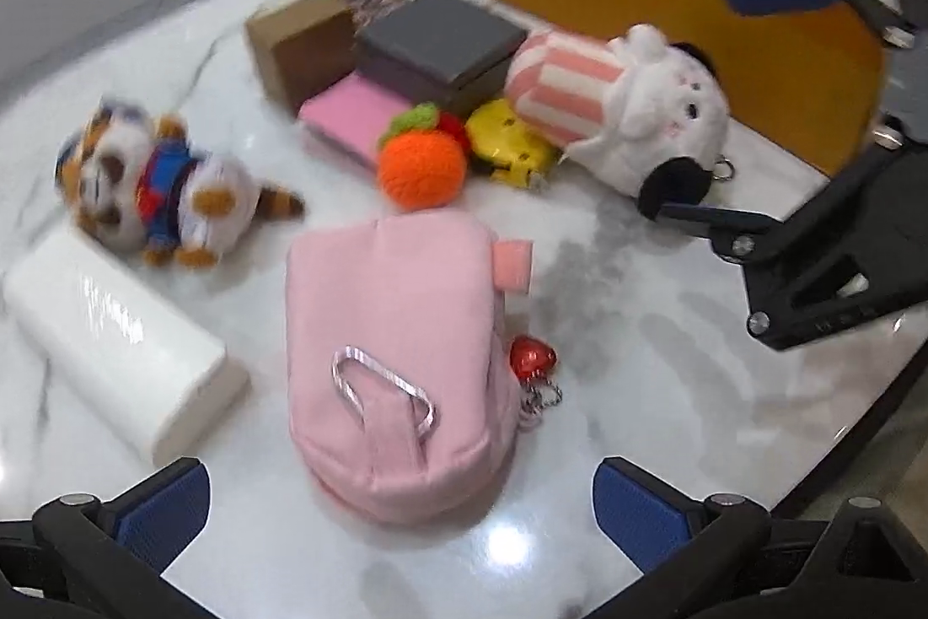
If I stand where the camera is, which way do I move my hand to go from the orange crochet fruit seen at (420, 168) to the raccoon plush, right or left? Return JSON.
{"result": "left"}
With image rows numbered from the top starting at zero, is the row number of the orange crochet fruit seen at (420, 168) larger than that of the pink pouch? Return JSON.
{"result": "no"}
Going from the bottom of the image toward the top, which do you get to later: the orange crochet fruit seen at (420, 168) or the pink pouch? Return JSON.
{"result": "the orange crochet fruit"}
